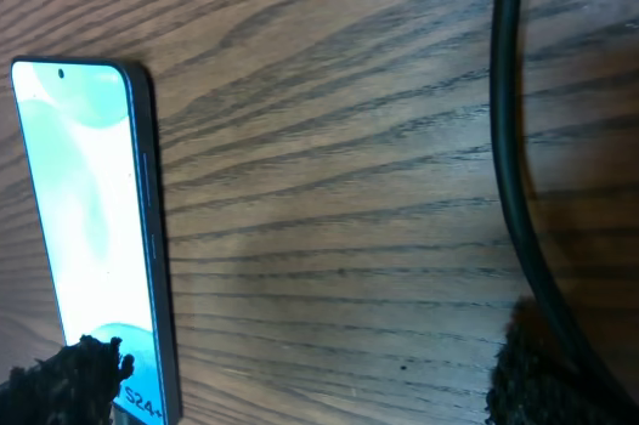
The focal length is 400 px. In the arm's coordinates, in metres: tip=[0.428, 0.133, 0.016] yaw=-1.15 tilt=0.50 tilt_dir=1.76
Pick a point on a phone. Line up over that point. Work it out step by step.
Phone: pixel (84, 101)
Spot straight below the gripper: (352, 310)
Error right in the picture ≈ -0.101 m
Error up in the picture ≈ 0.058 m
Picture right, in the arm's axes = (cos(yaw), sin(yaw)) = (cos(-1.15), sin(-1.15)) = (0.408, -0.913)
Picture up, in the arm's axes = (-sin(yaw), cos(yaw)) = (0.913, 0.408)
Move = error right × picture right + error up × picture up = -0.101 × (0.408, -0.913) + 0.058 × (0.913, 0.408) = (0.012, 0.116) m
New position = tip + move = (0.428, 0.133) + (0.012, 0.116) = (0.440, 0.249) m
Length of the move = √(0.012² + 0.116²) = 0.117 m
Lined up to begin with (within 0.02 m)? 0.117 ≥ 0.02, so no
